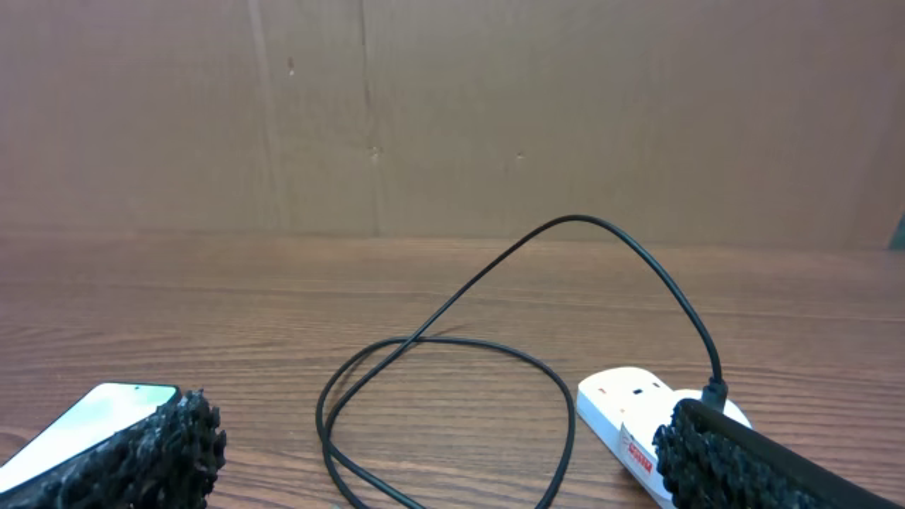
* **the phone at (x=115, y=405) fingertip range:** 36.8 cm
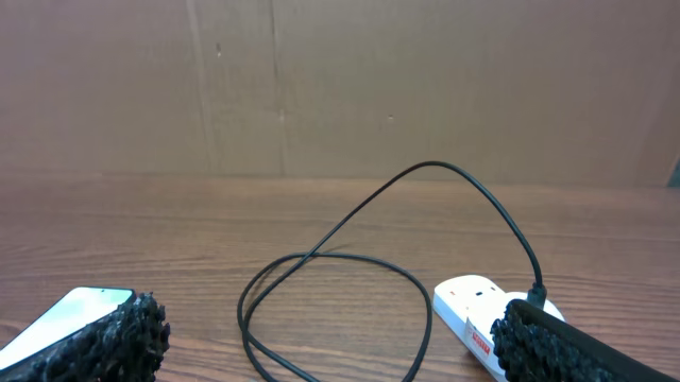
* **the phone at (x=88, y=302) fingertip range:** 36.8 cm
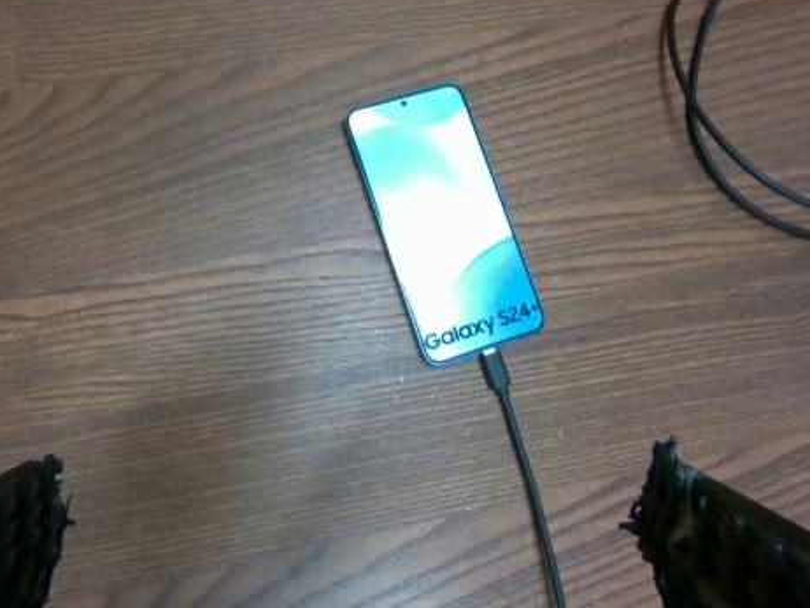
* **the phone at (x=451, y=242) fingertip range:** 25.2 cm
